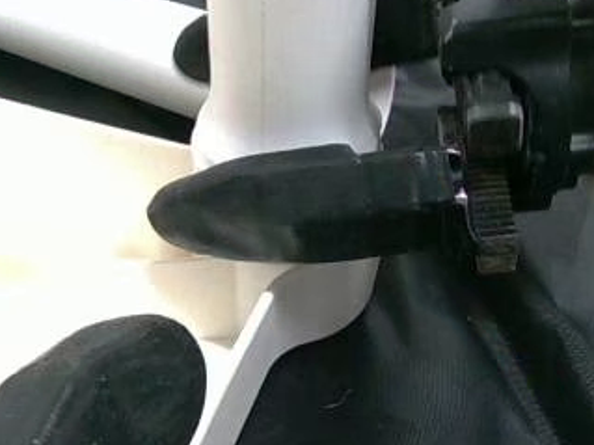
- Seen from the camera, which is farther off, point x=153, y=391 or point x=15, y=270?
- point x=15, y=270
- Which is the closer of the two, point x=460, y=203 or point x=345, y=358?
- point x=460, y=203
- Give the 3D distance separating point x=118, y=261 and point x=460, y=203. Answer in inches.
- approx. 4.4 inches
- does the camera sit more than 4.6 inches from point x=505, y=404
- yes
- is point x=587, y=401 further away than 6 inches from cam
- yes
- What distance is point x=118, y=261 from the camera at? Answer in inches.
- approx. 9.0 inches
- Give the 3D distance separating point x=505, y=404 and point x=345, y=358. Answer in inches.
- approx. 2.0 inches
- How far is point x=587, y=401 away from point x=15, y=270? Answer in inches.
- approx. 6.8 inches
